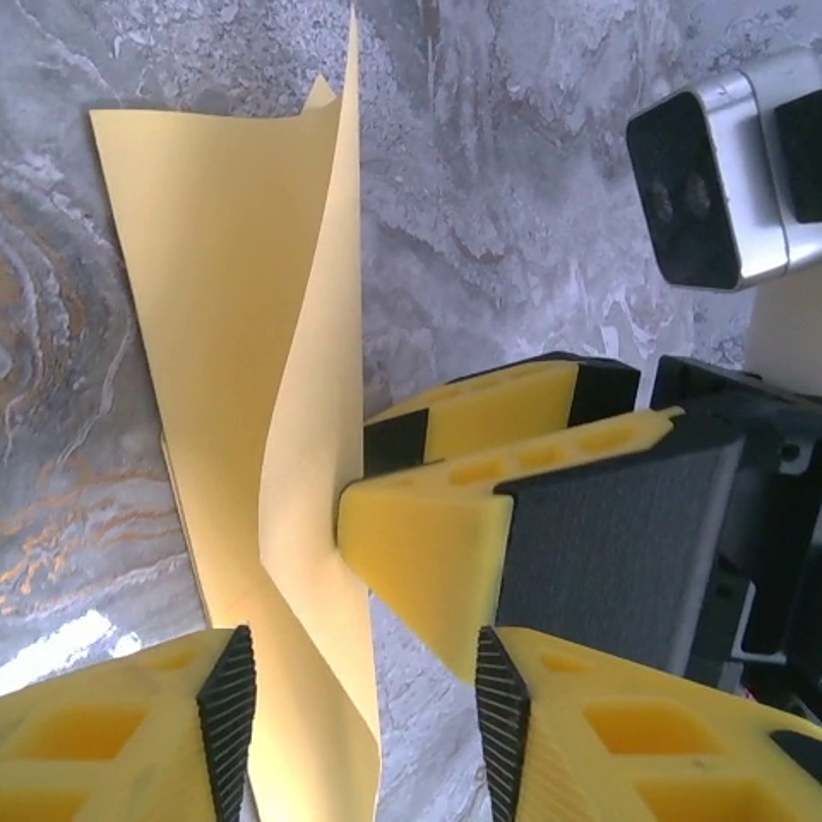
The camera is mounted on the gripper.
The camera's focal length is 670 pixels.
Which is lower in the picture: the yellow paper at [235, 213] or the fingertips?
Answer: the fingertips
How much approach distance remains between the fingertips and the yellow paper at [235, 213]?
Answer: 7.5 cm
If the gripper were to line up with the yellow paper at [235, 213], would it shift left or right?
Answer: left
